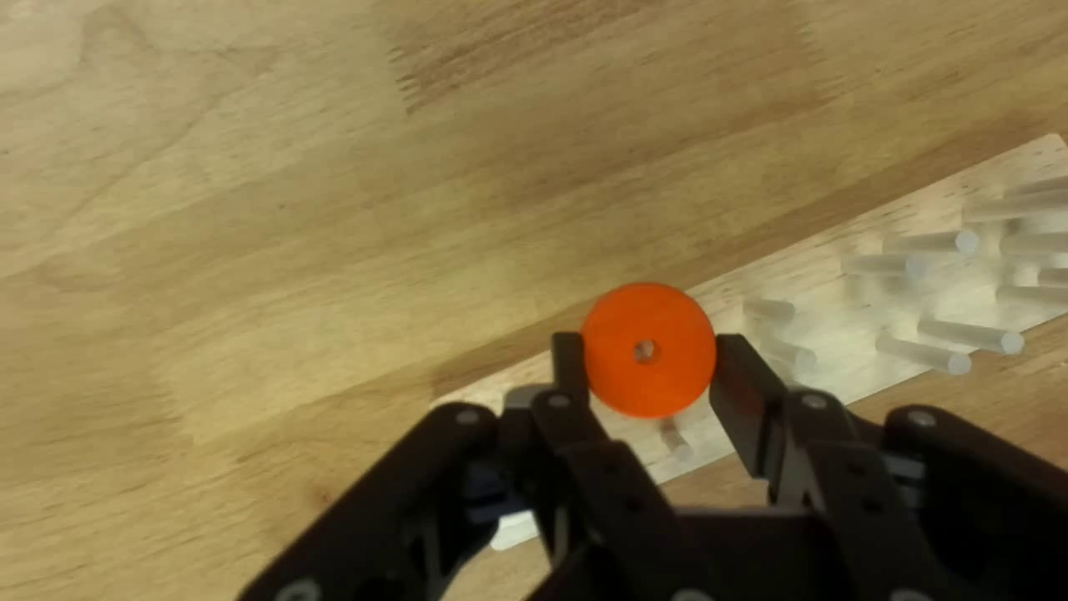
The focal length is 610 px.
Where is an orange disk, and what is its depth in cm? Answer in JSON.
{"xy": [647, 328], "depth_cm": 16.1}
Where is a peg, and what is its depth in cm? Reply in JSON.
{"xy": [947, 240], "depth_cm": 17.1}
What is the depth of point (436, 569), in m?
0.102
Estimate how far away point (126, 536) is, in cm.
21.0
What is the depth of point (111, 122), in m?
0.204
